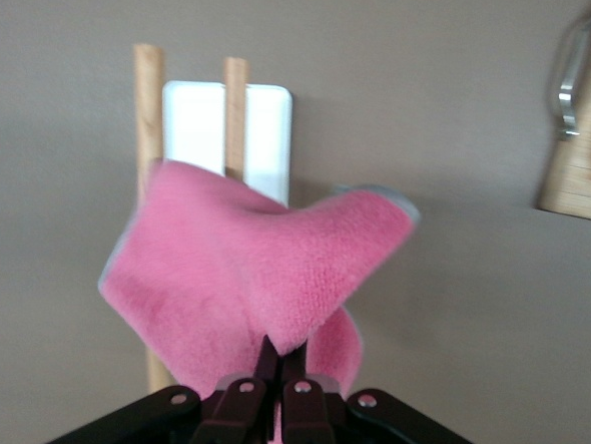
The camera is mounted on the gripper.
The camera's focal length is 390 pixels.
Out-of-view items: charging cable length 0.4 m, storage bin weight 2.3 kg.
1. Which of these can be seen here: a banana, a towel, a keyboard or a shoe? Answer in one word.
Towel
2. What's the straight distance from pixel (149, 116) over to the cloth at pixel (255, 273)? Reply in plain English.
In the real scene, pixel (149, 116) and the cloth at pixel (255, 273) are separated by 114 mm, point to point.
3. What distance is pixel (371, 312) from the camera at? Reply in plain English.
Judging by eye, pixel (371, 312) is 366 mm from the camera.
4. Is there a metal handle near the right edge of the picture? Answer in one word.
Yes
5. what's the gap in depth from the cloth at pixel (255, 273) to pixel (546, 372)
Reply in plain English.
The distance from the camera to pixel (546, 372) exceeds that to the cloth at pixel (255, 273) by 218 mm.
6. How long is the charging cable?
The charging cable is 0.4 m long.
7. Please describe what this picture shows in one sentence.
A black gripper holds a pink cloth with grey-blue edging in front of two wooden sticks and a pale rounded panel, with part of a wooden object with a metal handle at the right on a grey surface.
